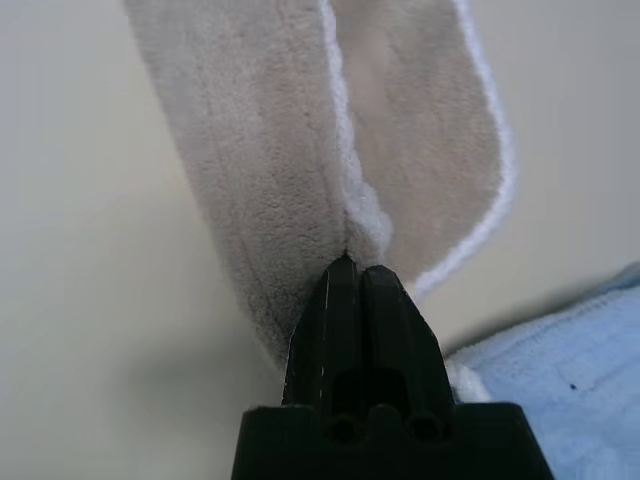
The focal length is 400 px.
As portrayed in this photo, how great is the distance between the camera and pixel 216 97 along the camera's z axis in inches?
4.92

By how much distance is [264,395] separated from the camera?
14.8 cm

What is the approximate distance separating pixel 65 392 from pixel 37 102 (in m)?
0.088

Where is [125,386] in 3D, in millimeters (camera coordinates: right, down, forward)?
(-62, 48, 129)

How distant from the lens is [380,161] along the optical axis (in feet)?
0.485

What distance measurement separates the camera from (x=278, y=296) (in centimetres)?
13.5

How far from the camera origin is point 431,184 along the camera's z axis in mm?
153

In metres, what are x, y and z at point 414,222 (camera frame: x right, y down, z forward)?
(0.038, -0.007, 0.152)

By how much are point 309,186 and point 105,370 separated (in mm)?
89

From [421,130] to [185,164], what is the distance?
8.7 centimetres

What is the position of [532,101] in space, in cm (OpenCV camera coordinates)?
(10.7, -6.8, 19.3)

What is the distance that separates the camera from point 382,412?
2.59 inches

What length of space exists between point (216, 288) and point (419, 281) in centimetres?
7.6

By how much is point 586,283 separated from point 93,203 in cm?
24.3

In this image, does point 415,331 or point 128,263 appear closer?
point 415,331

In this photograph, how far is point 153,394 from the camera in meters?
0.132

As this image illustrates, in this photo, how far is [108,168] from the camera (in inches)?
4.83

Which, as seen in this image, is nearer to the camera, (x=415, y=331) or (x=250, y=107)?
(x=415, y=331)

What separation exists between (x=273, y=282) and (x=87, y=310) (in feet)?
0.193

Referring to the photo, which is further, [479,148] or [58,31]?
[479,148]

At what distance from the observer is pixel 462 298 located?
0.183 metres
